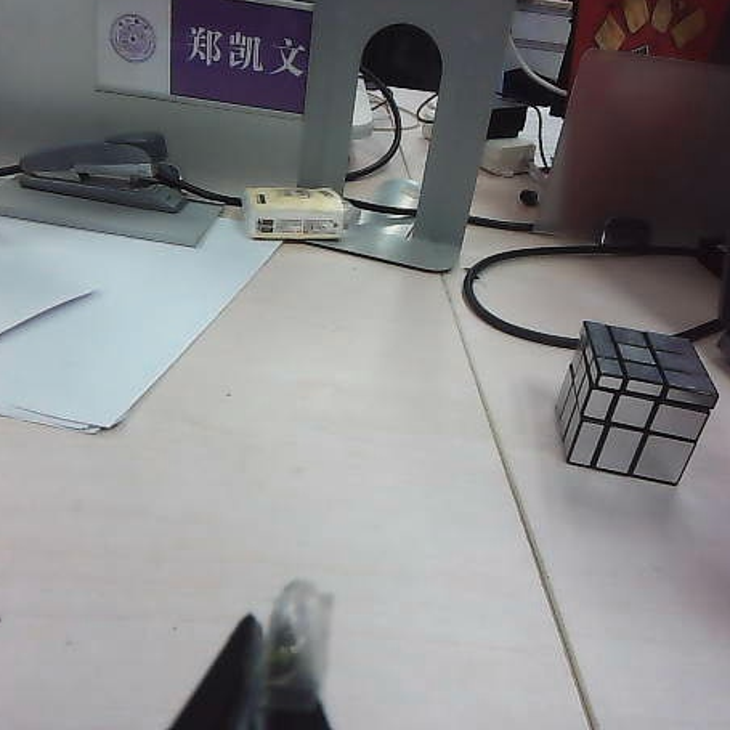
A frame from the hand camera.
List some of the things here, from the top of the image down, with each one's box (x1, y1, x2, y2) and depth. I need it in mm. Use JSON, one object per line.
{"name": "gray stapler", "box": [19, 133, 186, 213], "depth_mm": 604}
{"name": "small yellow box", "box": [242, 188, 345, 239], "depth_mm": 582}
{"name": "black cable", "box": [462, 245, 722, 350], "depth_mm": 549}
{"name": "silver mirror cube", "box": [555, 321, 719, 485], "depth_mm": 362}

